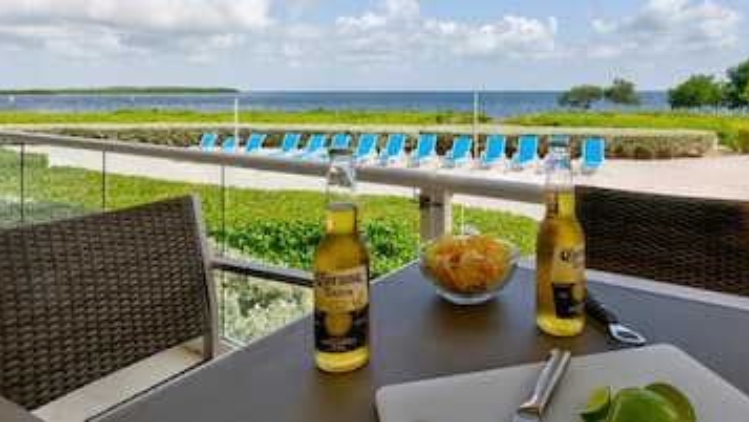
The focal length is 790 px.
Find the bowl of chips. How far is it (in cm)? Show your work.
Position in the image: (468, 267)
Endpoints: (420, 265), (512, 267)
Apparent size = √((512 − 420)² + (267 − 265)²) = 92 px
Actual size ≈ 11.6 cm
Distance = focal length × actual size ÷ apparent size = 790 × 11.6 ÷ 92 = 99.6 cm
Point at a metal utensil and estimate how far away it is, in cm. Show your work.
Position in the image: (611, 322)
Endpoints: (586, 299), (643, 345)
Apparent size = √((643 − 586)² + (345 − 299)²) = 73 px
Actual size ≈ 8.7 cm
Distance = focal length × actual size ÷ apparent size = 790 × 8.7 ÷ 73 = 94.2 cm
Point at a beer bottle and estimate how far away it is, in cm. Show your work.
Position in the image: (340, 276)
Endpoints: (340, 150), (340, 370)
Apparent size = 370 − 150 = 220 px
Actual size ≈ 24.4 cm
Distance = focal length × actual size ÷ apparent size = 790 × 24.4 ÷ 220 = 87.6 cm
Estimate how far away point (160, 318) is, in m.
1.144
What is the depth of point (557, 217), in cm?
94.2
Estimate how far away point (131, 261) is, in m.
1.114
